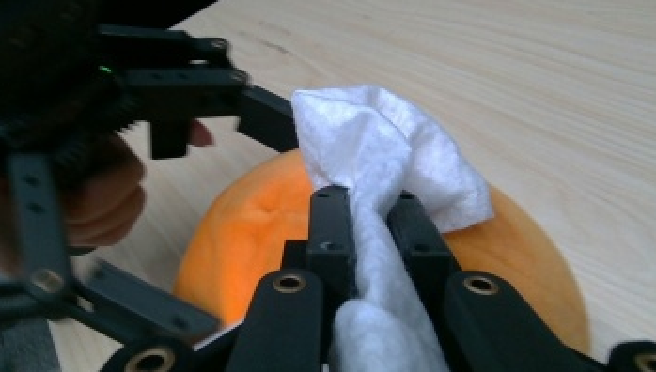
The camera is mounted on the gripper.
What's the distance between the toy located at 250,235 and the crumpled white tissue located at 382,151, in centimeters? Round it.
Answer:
4
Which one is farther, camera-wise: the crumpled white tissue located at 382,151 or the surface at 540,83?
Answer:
surface at 540,83
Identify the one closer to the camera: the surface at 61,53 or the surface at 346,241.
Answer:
surface at 346,241
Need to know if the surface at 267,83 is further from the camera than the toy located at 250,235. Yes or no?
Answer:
Yes
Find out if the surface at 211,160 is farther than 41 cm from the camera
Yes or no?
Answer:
No
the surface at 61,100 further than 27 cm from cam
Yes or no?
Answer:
No
